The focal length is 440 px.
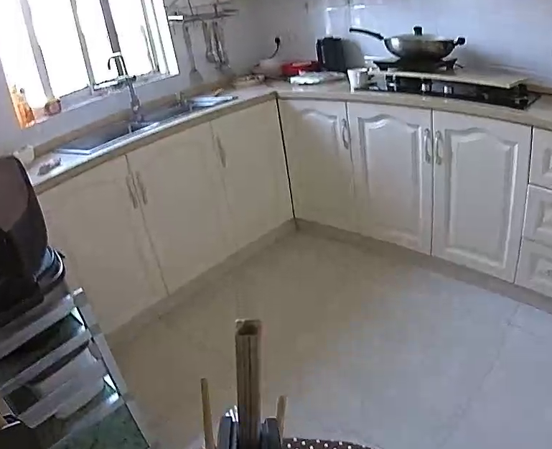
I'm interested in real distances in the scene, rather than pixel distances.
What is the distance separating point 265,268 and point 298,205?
0.439 meters

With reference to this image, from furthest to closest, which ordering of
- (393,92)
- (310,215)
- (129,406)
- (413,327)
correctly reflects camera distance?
(310,215) > (393,92) > (413,327) > (129,406)

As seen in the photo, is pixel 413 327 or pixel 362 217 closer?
pixel 413 327

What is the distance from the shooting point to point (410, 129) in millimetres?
1710

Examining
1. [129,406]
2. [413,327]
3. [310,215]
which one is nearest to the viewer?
[129,406]

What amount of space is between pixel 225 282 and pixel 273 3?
170.7 cm

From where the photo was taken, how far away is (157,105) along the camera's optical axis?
2.199m

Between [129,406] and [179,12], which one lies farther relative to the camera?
[179,12]

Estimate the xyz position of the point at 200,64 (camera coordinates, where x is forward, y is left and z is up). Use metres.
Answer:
(2.424, 0.412, 0.940)

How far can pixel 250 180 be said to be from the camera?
209.4 centimetres

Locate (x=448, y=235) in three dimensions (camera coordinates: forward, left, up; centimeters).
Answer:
(177.2, -72.7, -2.1)

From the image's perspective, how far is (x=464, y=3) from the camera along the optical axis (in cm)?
174.1

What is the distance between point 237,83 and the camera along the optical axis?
245.6cm

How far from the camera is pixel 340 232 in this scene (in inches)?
87.43

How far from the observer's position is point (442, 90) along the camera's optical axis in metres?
1.680

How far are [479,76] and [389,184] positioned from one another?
63.1cm

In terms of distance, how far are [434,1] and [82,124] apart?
1761mm

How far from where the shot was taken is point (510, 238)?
1568mm

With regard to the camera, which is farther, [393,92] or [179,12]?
[179,12]

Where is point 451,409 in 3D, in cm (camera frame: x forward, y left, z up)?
(120.0, -55.4, -54.2)

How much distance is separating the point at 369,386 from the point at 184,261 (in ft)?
3.160

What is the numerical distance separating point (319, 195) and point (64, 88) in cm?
137.7
